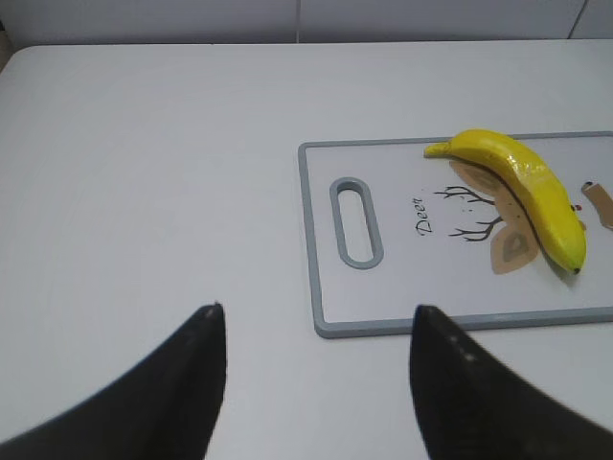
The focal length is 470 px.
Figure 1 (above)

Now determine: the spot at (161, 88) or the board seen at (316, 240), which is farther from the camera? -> spot at (161, 88)
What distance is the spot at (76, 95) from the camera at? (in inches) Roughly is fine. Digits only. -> 23
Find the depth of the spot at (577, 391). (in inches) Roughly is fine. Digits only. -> 14
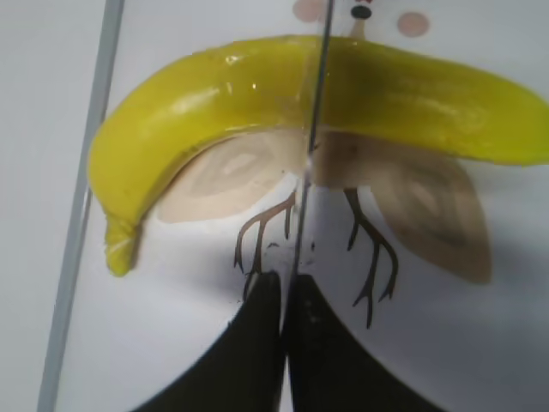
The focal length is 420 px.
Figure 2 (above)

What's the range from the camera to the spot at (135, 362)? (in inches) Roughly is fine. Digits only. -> 7
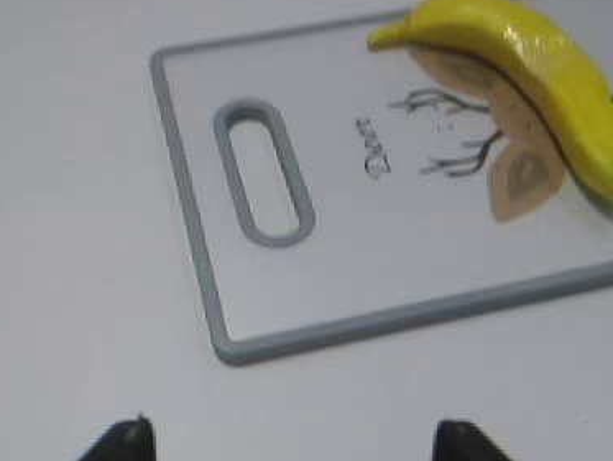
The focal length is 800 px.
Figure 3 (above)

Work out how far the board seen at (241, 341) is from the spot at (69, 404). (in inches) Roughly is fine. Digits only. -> 3
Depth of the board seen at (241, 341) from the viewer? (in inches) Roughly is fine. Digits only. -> 15
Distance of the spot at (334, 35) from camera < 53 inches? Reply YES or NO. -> YES.
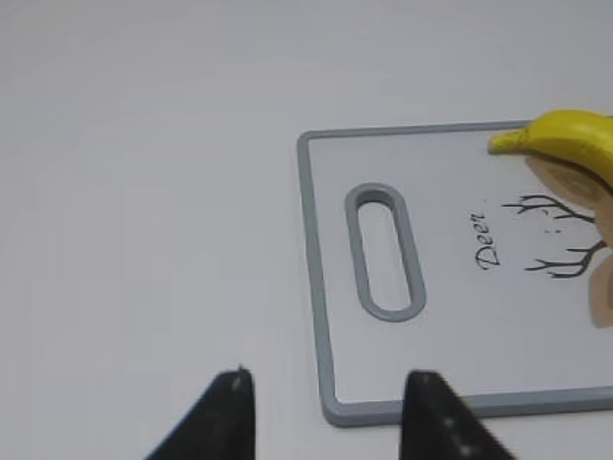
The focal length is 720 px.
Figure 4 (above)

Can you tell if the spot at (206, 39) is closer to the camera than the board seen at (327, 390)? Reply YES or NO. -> NO.
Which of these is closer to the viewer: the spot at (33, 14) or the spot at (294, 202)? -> spot at (294, 202)
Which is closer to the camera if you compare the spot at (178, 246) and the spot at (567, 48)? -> spot at (178, 246)
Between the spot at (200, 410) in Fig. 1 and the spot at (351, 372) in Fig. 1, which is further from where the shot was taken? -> spot at (351, 372) in Fig. 1
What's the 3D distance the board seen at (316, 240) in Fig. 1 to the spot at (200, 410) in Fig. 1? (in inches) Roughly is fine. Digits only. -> 13
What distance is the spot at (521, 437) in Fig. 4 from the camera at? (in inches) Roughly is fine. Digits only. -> 15
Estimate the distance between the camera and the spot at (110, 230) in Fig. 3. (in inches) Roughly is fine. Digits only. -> 18
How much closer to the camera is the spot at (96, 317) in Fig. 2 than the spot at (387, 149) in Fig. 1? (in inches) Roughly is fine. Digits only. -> 13
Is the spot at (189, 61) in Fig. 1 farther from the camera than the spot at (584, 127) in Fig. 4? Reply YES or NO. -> YES.
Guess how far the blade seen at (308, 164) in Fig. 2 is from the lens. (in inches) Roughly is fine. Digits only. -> 7
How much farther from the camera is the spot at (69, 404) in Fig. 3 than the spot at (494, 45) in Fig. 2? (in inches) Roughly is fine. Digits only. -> 8
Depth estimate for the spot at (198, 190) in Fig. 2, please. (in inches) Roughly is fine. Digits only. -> 7
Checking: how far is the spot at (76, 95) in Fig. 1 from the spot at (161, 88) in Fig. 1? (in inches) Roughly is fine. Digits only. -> 4
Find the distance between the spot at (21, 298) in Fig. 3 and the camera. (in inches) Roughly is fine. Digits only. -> 16
